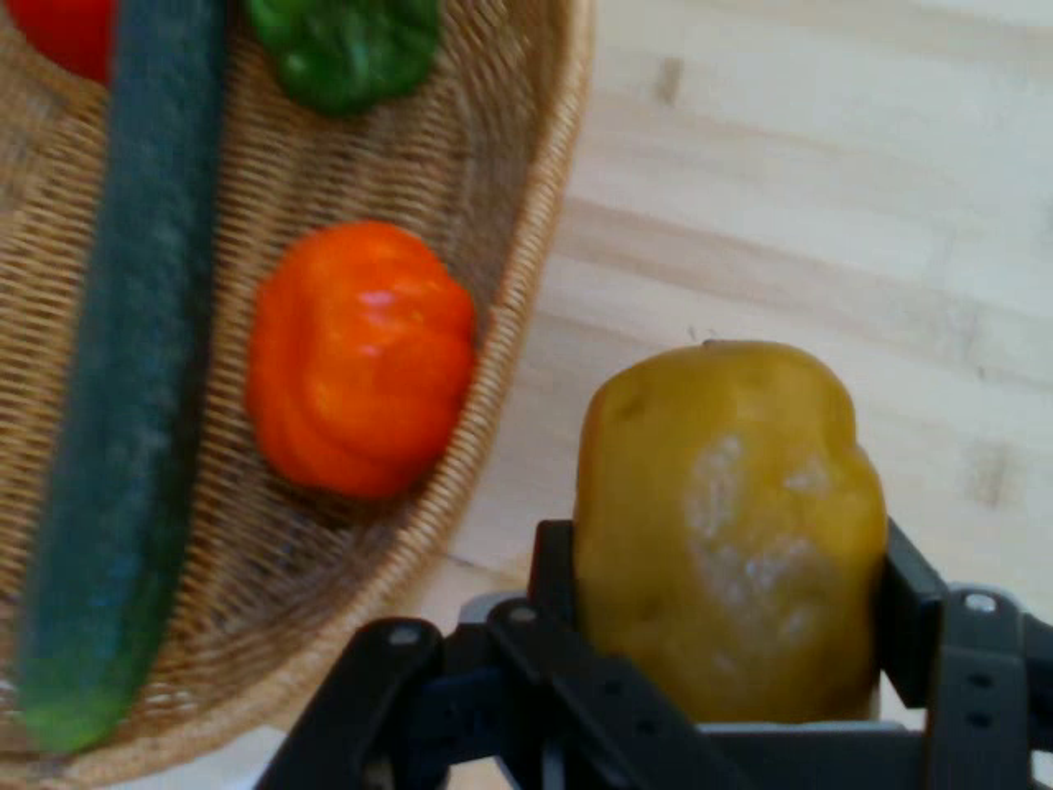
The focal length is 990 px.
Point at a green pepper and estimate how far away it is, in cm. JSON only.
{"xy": [344, 48], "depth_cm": 35.1}
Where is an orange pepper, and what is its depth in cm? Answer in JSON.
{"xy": [354, 361], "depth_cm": 27.6}
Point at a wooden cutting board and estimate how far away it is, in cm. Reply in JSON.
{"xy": [825, 181], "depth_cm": 36.6}
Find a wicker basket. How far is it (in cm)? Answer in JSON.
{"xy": [510, 282], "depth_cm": 27.9}
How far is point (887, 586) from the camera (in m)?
0.156
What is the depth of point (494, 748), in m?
0.134
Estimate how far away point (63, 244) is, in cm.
38.0
